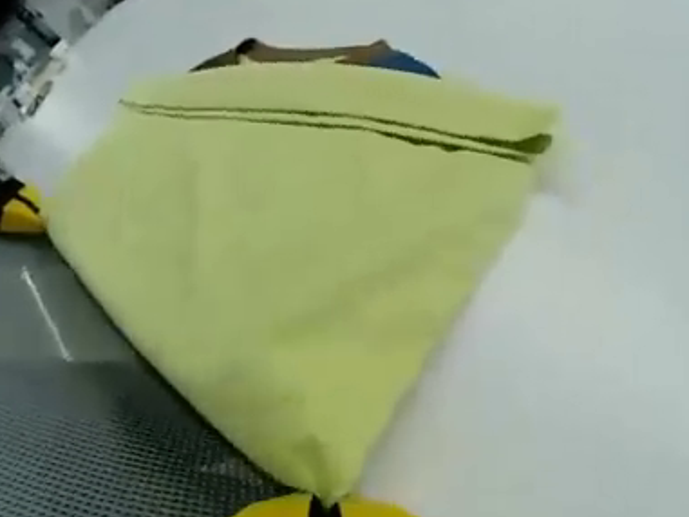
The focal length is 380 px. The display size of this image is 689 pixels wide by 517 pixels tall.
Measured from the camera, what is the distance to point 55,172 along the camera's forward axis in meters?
0.368

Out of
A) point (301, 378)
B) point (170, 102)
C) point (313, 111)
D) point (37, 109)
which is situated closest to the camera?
point (301, 378)

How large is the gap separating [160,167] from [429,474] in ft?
0.754

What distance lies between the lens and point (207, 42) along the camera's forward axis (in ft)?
1.085

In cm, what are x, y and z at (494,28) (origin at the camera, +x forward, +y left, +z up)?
(18.7, -8.9, 14.2)

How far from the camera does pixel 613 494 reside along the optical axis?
7.6cm

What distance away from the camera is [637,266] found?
0.343 feet

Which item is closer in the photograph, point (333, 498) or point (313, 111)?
point (333, 498)

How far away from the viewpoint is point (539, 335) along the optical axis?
108 mm

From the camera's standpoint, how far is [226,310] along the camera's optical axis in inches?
5.64

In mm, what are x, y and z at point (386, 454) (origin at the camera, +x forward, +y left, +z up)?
(108, -14, -61)

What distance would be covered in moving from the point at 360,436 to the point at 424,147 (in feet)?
0.370

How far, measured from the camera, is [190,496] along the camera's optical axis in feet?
0.370

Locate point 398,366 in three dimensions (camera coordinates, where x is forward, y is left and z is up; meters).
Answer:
(0.115, -0.017, -0.033)

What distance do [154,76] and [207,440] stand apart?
0.379 m

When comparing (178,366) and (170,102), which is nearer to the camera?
(178,366)

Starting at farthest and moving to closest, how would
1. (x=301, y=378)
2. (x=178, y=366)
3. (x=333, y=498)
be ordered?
(x=178, y=366)
(x=301, y=378)
(x=333, y=498)

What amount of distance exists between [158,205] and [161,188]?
0.52 inches

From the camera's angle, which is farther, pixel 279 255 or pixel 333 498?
pixel 279 255

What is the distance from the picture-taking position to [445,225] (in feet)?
0.426

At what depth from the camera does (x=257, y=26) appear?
29.9 cm

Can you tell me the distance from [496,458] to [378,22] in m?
0.258

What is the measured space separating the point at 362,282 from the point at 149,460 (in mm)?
111
